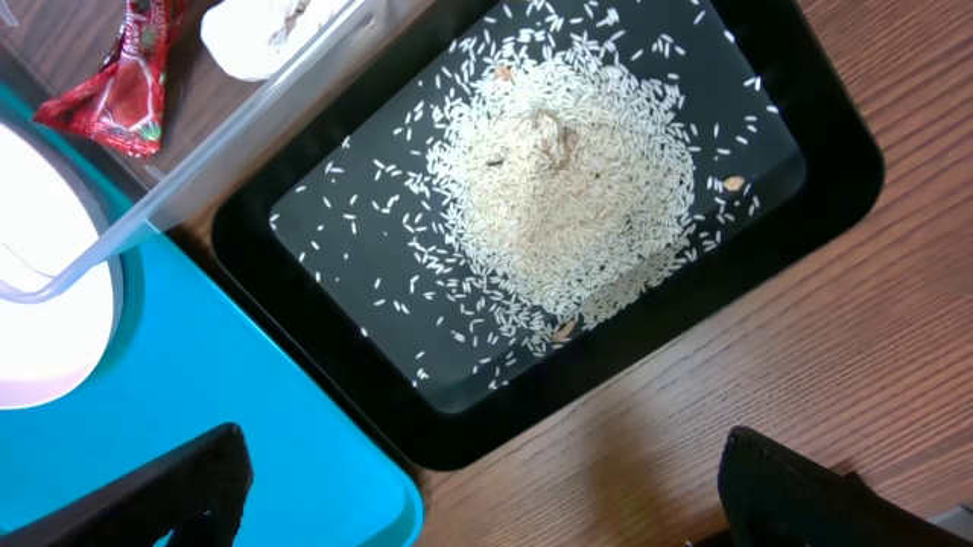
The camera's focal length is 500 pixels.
1. Which way is the red wrapper near 110,111 from the fingertips, left or right, and how far (centimeters)? Digits only. Use signs: + is right.
-19.1
2. how far left or right do the fingers have to go to be in line with the black tray near 444,423
In centimeters, please. Digits only. Positive means right.
-2.4
